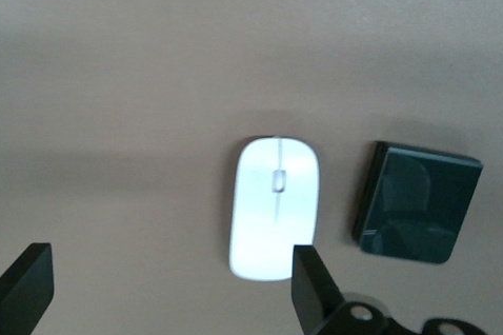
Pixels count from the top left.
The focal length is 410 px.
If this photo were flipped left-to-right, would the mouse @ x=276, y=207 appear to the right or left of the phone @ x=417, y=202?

Right

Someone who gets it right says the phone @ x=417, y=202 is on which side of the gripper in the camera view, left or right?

Right

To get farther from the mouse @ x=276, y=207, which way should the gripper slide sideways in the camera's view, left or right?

Left

